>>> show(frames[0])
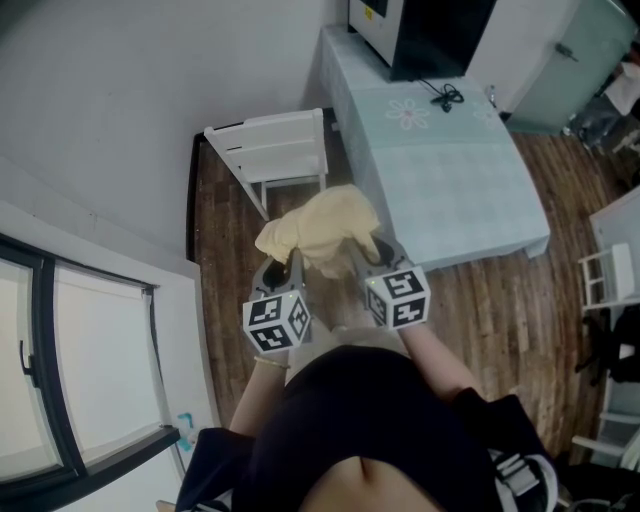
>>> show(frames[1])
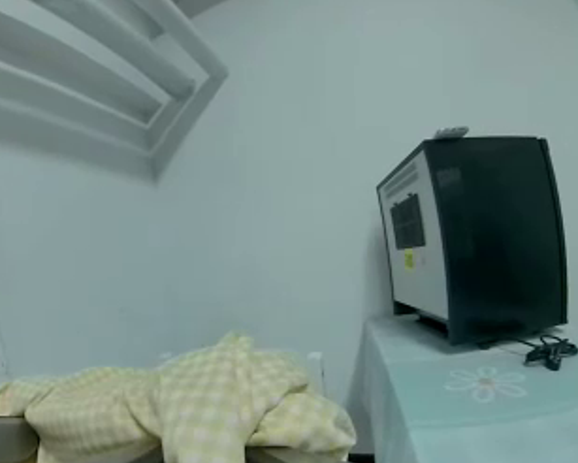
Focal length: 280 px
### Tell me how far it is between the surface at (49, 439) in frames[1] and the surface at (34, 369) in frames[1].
about 860 millimeters

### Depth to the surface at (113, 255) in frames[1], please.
about 1048 millimeters

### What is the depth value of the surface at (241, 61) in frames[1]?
about 1428 millimeters

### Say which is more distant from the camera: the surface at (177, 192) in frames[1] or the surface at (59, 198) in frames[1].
the surface at (177, 192) in frames[1]

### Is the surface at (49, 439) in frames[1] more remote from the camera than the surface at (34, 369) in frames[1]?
nope

